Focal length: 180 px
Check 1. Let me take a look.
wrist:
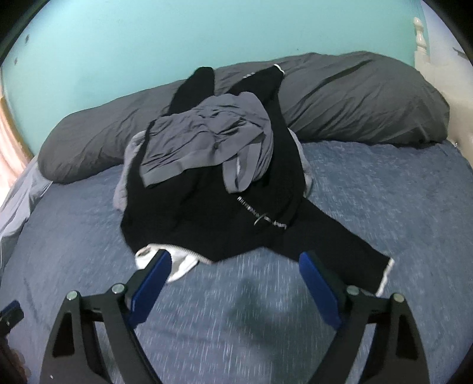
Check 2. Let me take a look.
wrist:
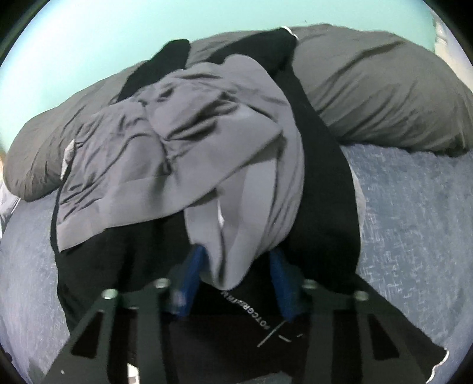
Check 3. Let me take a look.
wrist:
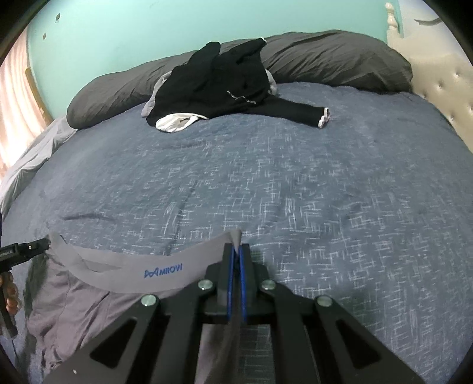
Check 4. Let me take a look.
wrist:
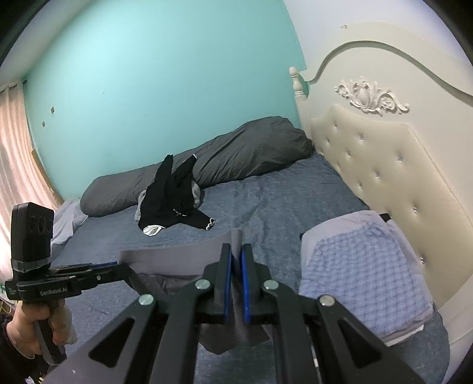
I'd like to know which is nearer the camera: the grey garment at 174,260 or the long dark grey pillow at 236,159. The grey garment is closer to the camera.
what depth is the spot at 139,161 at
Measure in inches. About 49.6in.
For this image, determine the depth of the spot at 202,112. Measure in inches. The camera is 43.0in from the spot at 202,112.
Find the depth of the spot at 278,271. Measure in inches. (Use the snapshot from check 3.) That's 5.8in.
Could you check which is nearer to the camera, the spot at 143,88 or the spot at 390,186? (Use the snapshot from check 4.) The spot at 390,186 is in front.
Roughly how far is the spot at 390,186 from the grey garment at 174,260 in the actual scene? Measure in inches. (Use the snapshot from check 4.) Approximately 22.7in.
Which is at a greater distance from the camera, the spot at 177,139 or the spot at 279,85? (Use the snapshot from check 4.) The spot at 177,139 is further away.
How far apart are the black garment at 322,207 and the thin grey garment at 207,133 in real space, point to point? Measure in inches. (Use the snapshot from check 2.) Somewhere around 3.6in.
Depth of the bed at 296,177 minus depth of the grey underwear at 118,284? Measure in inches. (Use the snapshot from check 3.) Looks like 2.8in.
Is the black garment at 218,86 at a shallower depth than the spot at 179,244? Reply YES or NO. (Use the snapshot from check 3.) NO
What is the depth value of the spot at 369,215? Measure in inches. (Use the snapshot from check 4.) It's 14.0in away.
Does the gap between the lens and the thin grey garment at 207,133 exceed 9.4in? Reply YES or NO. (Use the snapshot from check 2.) NO
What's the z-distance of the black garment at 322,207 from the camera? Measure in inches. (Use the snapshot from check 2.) It's roughly 4.6in from the lens.
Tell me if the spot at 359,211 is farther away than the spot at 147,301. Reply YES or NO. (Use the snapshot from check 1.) YES
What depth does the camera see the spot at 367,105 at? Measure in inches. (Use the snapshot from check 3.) Its depth is about 14.4in.
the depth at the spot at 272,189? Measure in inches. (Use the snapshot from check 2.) About 4.3in.
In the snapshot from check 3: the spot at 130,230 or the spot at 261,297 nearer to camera It looks like the spot at 261,297 is nearer.
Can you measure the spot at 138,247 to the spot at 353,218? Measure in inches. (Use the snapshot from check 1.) Approximately 14.9in.
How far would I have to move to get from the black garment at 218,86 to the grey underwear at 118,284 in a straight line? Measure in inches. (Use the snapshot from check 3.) Somewhere around 19.3in.
